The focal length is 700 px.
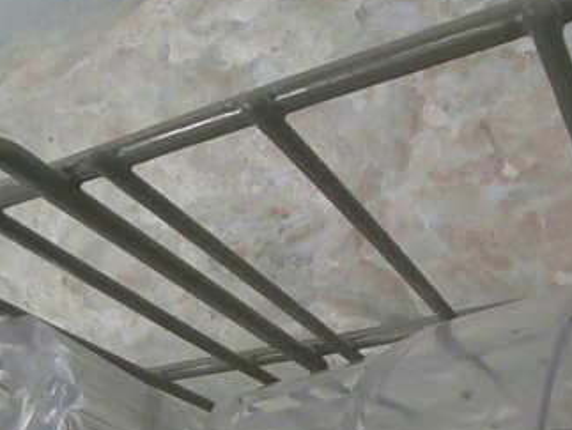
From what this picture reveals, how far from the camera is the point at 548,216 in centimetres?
24.5

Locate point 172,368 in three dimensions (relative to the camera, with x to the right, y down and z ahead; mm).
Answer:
(-45, 62, 286)

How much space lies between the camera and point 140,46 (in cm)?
45.8

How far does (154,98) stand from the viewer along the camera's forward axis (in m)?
0.418

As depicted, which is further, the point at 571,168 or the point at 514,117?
the point at 514,117

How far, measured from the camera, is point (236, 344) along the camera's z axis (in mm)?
288

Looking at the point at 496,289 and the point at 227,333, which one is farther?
the point at 227,333

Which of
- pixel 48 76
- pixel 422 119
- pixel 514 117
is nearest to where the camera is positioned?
pixel 514 117

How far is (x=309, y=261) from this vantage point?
0.960 ft

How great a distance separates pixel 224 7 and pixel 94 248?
0.168 metres

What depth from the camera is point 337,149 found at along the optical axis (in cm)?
31.9

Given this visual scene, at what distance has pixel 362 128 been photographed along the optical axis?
0.318m

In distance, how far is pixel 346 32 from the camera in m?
0.361

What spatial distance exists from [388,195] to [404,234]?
0.022 meters

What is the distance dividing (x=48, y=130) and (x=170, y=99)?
0.100 meters

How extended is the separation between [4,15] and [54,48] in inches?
4.87

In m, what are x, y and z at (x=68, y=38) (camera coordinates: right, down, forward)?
(-0.153, -0.126, 0.517)

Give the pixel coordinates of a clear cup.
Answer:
(473, 406)
